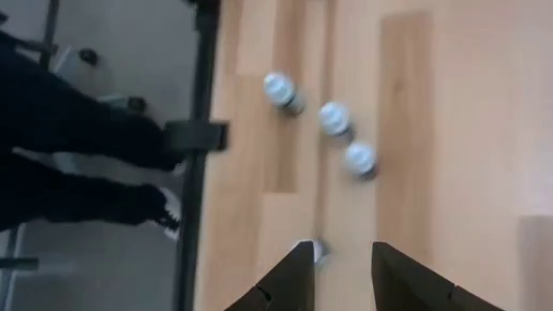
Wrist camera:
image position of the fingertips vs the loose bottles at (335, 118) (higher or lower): lower
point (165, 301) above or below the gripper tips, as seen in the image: below
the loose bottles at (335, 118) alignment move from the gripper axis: right 6 millimeters; up 23 millimeters
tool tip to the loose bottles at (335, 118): 131 millimeters
